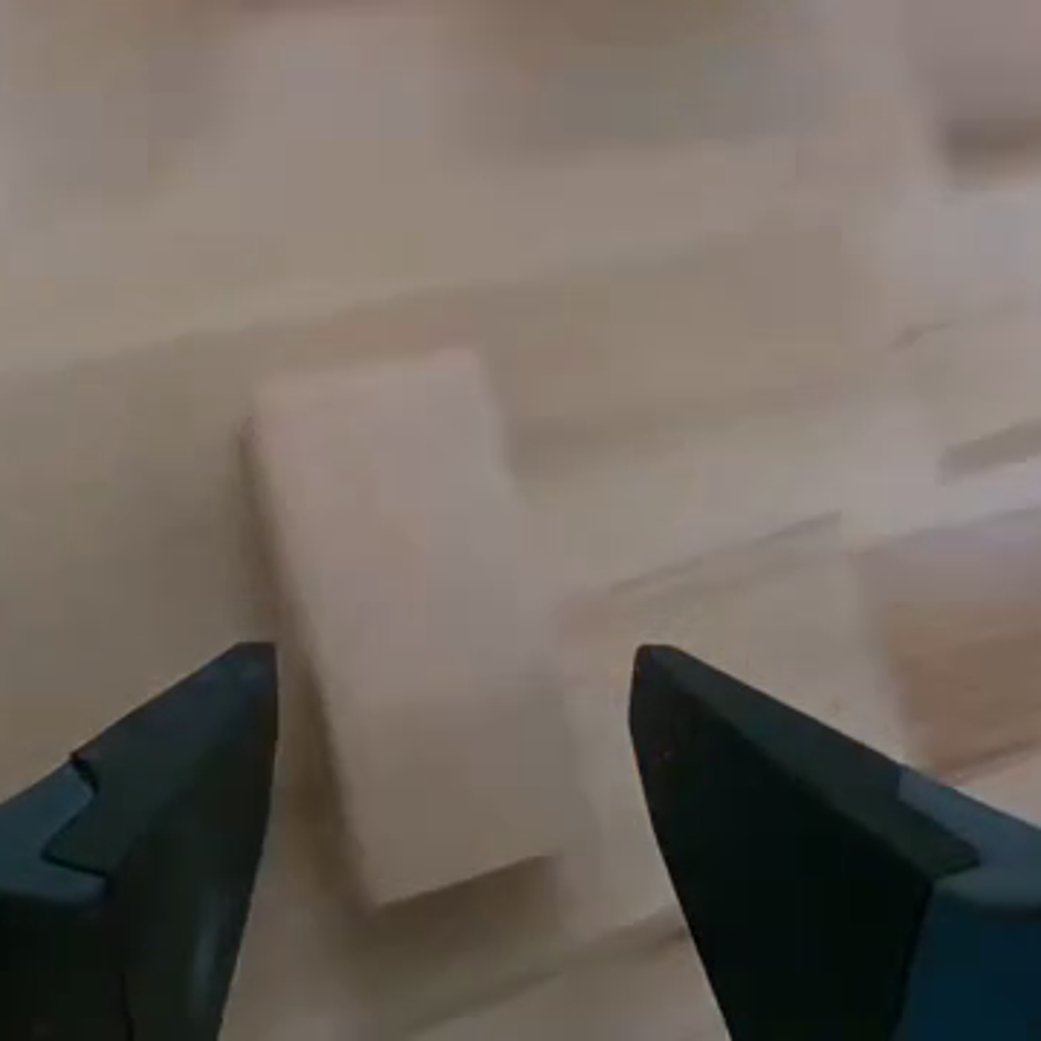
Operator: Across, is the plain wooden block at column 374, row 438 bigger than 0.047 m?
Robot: nope
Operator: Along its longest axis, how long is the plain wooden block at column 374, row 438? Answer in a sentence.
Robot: At full length, the plain wooden block at column 374, row 438 measures close to 0.067 m.
